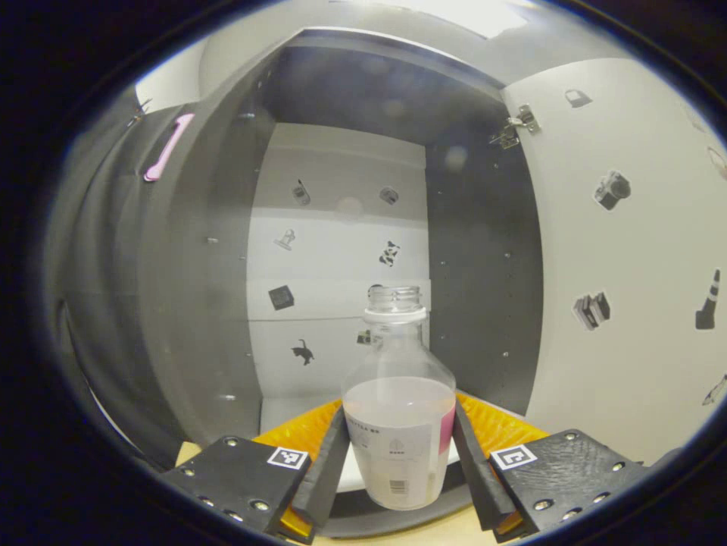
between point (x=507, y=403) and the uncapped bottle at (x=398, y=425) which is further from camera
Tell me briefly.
As for point (x=507, y=403) and the uncapped bottle at (x=398, y=425), the farther away is point (x=507, y=403).

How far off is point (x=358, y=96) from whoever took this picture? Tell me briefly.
The z-distance from the camera to point (x=358, y=96) is 321 mm.

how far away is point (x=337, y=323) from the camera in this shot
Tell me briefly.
The range from the camera to point (x=337, y=323) is 441 mm.

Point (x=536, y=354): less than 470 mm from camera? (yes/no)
Yes.

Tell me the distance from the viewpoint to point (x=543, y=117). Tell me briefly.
From where the picture was taken, point (x=543, y=117) is about 193 mm away.

